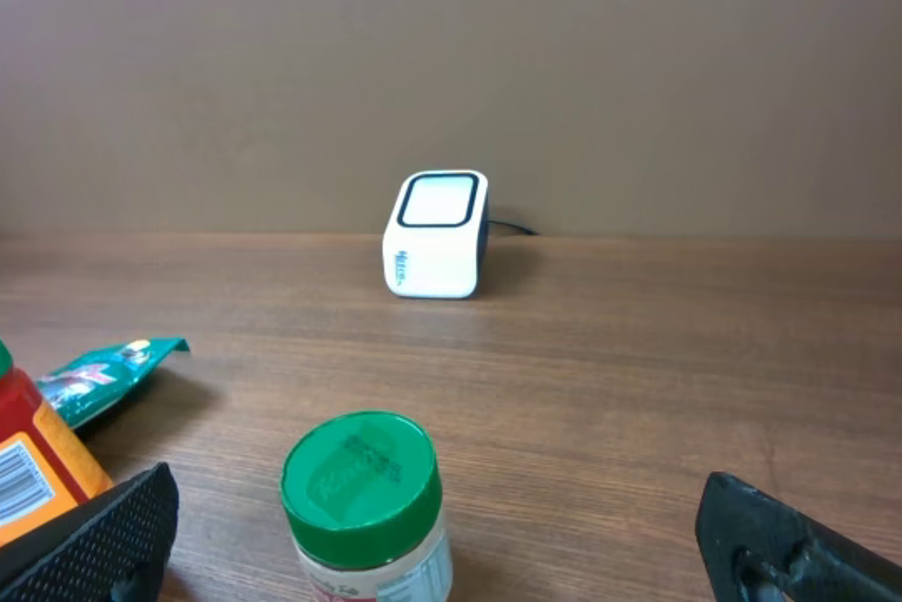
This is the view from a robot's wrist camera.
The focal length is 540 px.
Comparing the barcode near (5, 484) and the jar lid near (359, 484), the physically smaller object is the barcode.
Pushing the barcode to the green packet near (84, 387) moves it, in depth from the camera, farther
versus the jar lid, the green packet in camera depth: farther
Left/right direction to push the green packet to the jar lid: right.
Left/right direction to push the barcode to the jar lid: right.
